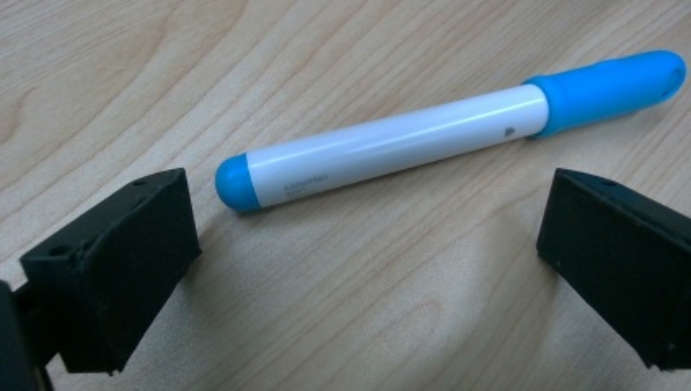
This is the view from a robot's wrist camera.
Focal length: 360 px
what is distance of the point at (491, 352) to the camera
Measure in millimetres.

87 millimetres

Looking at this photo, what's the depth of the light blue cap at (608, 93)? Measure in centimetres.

9.7 centimetres

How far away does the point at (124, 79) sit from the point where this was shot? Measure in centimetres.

11.6 centimetres

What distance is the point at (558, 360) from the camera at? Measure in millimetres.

86 millimetres

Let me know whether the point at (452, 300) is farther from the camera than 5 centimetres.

yes

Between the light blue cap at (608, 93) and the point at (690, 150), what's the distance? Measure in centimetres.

3.8 centimetres

